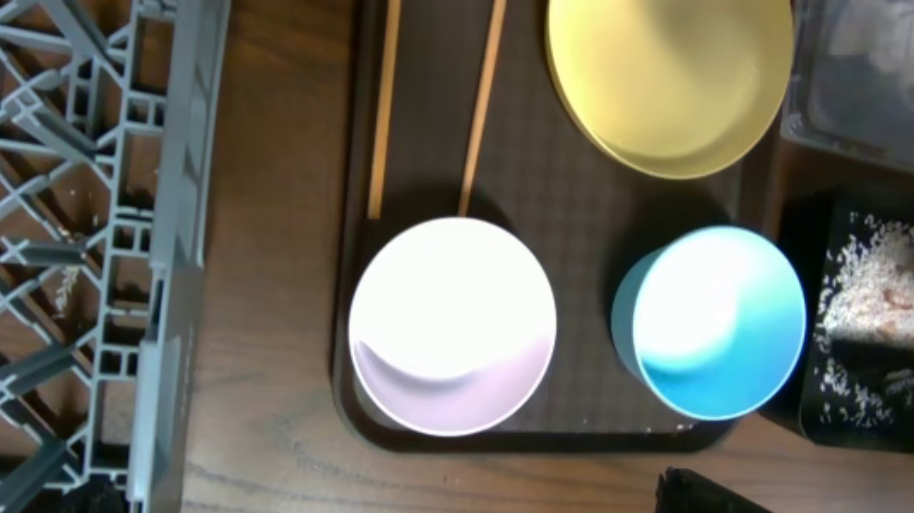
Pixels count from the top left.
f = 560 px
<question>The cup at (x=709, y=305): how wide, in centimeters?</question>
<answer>roughly 11.6 centimeters</answer>
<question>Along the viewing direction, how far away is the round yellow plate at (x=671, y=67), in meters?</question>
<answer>roughly 0.375 meters</answer>
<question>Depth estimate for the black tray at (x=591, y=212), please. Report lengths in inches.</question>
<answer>roughly 14.5 inches</answer>
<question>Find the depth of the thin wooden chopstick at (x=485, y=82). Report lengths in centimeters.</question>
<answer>roughly 34.4 centimeters</answer>
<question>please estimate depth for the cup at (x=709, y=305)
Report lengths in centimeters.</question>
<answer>roughly 38.5 centimeters</answer>
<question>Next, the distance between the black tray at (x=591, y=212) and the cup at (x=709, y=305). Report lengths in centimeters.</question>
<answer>roughly 10.9 centimeters</answer>
